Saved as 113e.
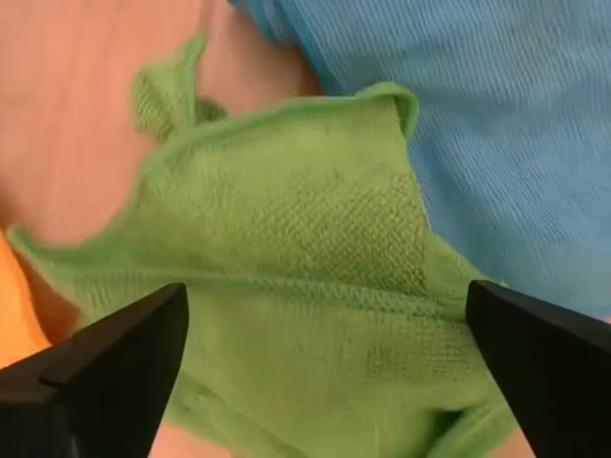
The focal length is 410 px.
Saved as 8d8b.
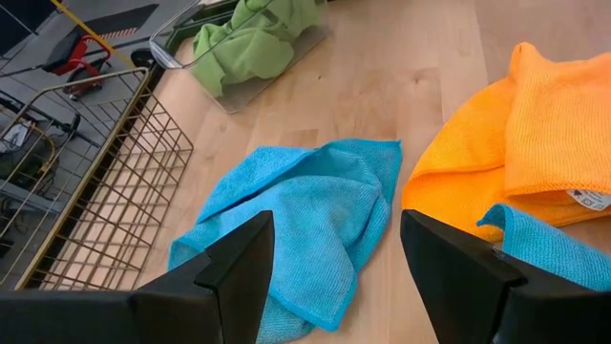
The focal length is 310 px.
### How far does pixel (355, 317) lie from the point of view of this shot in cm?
25.5 centimetres

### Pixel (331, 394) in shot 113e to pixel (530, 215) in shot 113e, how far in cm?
11.3 centimetres

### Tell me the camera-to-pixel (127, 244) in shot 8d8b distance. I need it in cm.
39.0 centimetres

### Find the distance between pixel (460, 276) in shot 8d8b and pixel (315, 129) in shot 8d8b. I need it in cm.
32.5 centimetres

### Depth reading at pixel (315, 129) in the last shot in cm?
38.4 centimetres

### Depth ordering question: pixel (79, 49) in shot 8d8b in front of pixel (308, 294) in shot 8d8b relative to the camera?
no

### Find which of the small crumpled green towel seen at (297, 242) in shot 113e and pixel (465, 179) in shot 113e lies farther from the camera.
pixel (465, 179) in shot 113e

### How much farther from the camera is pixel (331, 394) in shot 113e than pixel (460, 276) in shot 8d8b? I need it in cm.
5.3 centimetres

